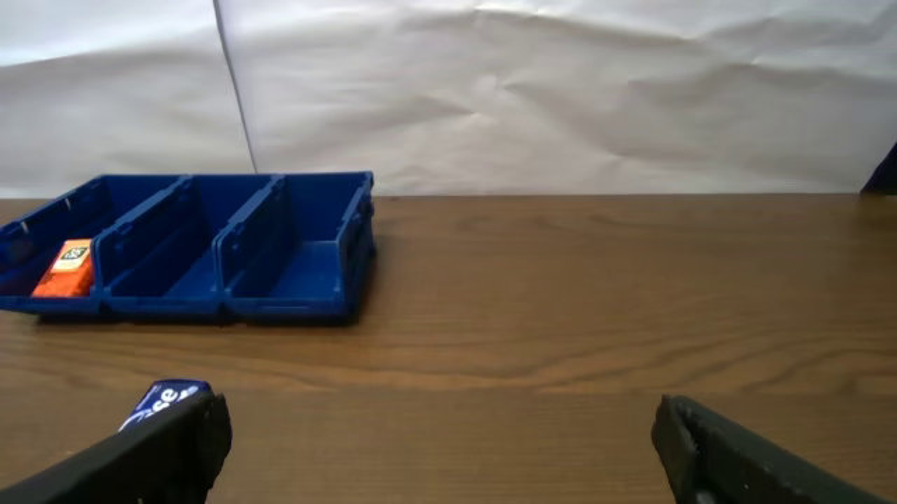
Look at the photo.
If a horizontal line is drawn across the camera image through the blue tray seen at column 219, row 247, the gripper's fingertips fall below it.
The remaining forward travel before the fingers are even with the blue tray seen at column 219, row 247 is 9.4 inches.
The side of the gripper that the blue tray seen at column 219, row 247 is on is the left.
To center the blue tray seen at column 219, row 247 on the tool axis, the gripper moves 7.1 inches left and 3.5 inches down.
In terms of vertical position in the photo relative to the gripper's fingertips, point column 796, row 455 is further down.
